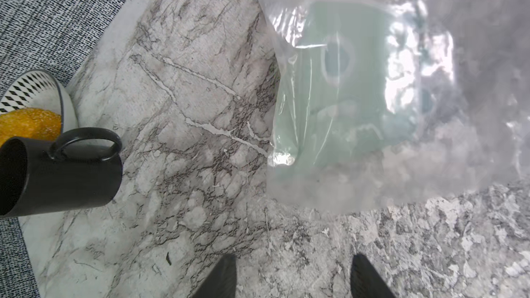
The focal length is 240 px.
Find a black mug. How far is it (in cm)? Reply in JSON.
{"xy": [63, 175], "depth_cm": 27.0}
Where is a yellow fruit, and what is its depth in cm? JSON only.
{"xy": [29, 122], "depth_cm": 31.6}
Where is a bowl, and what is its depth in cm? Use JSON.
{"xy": [36, 90], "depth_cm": 40.1}
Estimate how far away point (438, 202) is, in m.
0.20
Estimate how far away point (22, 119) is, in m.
0.32
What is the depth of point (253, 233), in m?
0.25
